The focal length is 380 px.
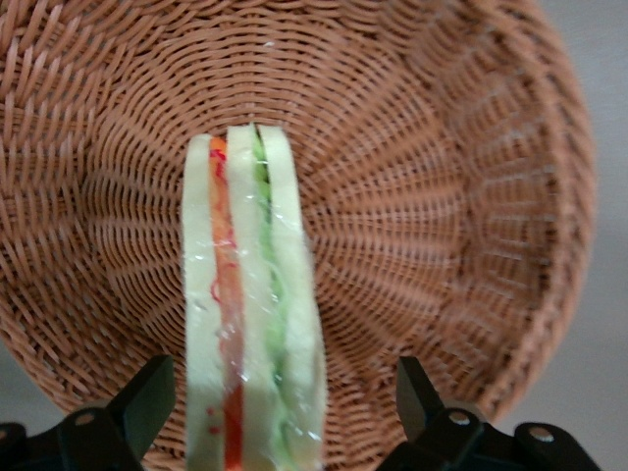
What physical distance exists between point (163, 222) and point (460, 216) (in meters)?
0.165

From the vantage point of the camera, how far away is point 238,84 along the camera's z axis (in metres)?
0.195

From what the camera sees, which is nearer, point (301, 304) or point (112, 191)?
point (301, 304)

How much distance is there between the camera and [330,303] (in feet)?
0.716

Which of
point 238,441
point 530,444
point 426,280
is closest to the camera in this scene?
point 530,444

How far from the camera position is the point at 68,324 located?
214 mm

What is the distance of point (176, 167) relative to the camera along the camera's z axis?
0.209 metres

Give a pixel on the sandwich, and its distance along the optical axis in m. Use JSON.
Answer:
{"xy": [250, 314], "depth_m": 0.137}

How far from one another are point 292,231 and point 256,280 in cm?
2.6

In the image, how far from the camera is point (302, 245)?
0.155 m

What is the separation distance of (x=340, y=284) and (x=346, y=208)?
1.69 inches

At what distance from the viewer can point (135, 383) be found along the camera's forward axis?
123 millimetres

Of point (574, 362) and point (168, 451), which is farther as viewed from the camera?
point (574, 362)

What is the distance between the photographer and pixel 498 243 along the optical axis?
18.6cm

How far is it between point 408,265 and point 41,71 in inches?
8.05

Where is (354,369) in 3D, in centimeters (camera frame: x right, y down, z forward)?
(2.3, 7.7, 22.7)

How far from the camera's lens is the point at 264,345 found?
0.135 m

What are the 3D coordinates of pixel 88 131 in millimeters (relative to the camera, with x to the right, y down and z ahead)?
(-124, -59, 206)
